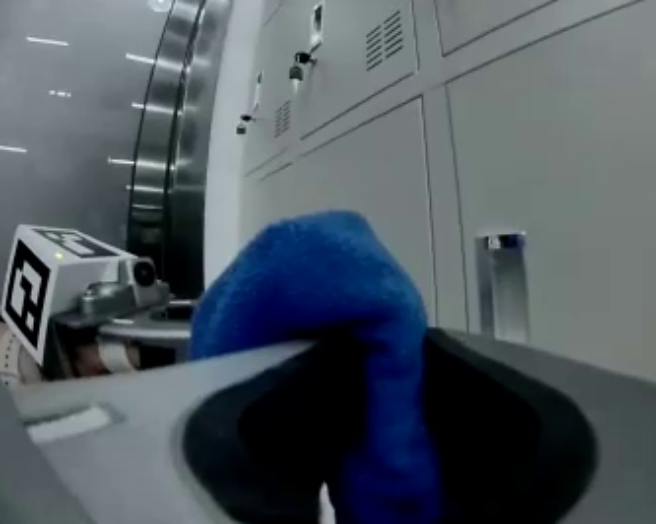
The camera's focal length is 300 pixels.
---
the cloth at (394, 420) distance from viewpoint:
3.9 inches.
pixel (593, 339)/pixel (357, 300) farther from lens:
Pixel (593, 339).
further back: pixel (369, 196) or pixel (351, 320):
Pixel (369, 196).
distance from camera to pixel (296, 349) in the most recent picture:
3.5 inches.
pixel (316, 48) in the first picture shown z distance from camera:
17.0 inches.
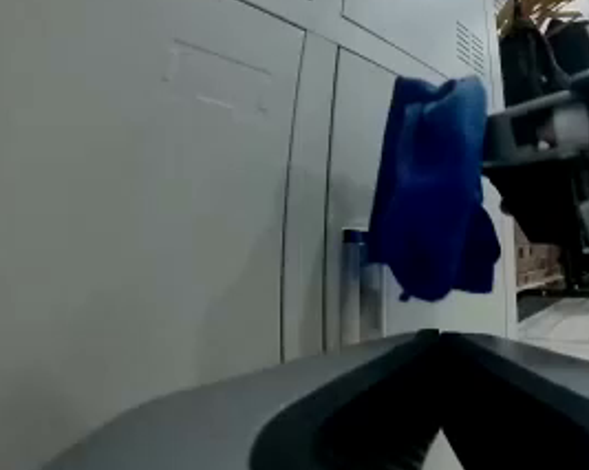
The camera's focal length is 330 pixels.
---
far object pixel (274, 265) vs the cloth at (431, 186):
Pixel (274, 265).
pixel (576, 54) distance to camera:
31.6 inches.
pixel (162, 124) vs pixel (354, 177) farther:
Pixel (354, 177).
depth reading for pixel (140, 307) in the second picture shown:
7.4 inches.
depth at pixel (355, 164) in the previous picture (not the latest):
13.7 inches.
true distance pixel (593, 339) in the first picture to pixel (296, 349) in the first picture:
7.5 inches.
